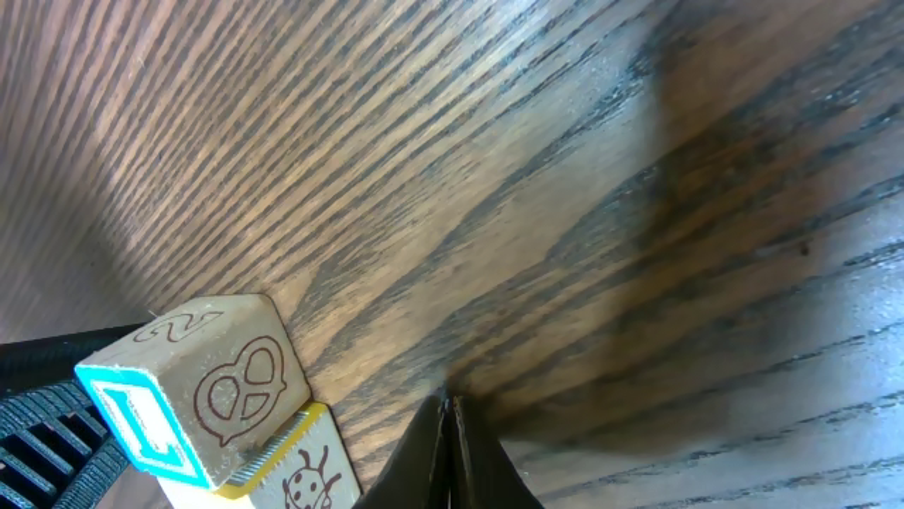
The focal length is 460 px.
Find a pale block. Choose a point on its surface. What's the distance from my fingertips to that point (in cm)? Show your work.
Where the fingertips would meet: at (446, 420), depth ≈ 9.5 cm
Pale block: at (195, 386), depth ≈ 8.9 cm
Ahead = object depth − fingertip depth = 8.9 − 9.5 = -0.6 cm
Right of the fingertips ≈ -4.9 cm
Down from the fingertips ≈ -0.9 cm
Total distance = √(ahead² + right² + down²) = √((-0.6)² + (-4.9)² + (-0.9)²) = 5.0 cm
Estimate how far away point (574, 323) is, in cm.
7.6
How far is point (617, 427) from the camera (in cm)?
8.1
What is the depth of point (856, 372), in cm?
6.1
